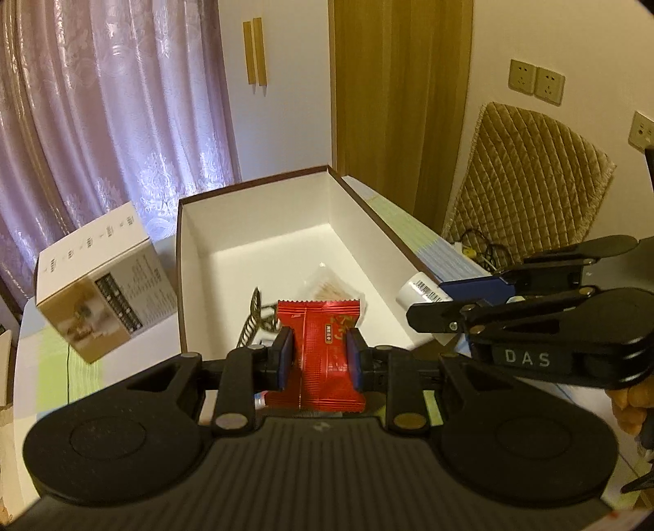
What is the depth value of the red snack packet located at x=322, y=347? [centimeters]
The camera is 15.1 centimeters from the red snack packet located at x=322, y=347.
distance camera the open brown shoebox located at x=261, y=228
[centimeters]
Its depth is about 50.9 centimeters.
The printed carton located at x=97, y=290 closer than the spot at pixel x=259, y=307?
yep
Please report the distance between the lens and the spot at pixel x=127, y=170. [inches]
Close to 44.1 inches.
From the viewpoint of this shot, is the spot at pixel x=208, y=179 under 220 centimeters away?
yep
